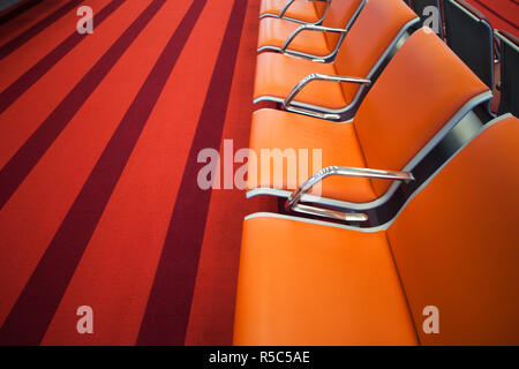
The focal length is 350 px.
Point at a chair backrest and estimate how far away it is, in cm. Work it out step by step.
Position in the image: (413, 103)
Edges: (368, 166), (450, 50)
Size in pixels = √((450 - 368)² + (166 - 50)²) = 142 px
Real size ≈ 36.5 cm
Depth = focal length × real size / size in pixels = 350 × 36.5 / 142 = 90.0 cm
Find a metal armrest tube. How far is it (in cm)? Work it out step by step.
Position in the image: (343, 172)
Edges: (285, 205), (411, 173)
Size in pixels = √((411 - 285)² + (205 - 173)²) = 130 px
Real size ≈ 33.2 cm
Depth = focal length × real size / size in pixels = 350 × 33.2 / 130 = 89.4 cm
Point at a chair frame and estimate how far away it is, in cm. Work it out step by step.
Position in the image: (371, 174)
Edges: (245, 218), (510, 114)
Size in pixels = √((510 - 245)² + (218 - 114)²) = 285 px
Real size ≈ 73.8 cm
Depth = focal length × real size / size in pixels = 350 × 73.8 / 285 = 90.6 cm
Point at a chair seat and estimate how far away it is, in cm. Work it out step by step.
Position in the image: (317, 287)
Edges: (241, 271), (405, 306)
Size in pixels = √((405 - 241)² + (306 - 271)²) = 168 px
Real size ≈ 36.7 cm
Depth = focal length × real size / size in pixels = 350 × 36.7 / 168 = 76.5 cm
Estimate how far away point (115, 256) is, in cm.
114.8
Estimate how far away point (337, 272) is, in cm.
78.2
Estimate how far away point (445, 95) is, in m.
0.78
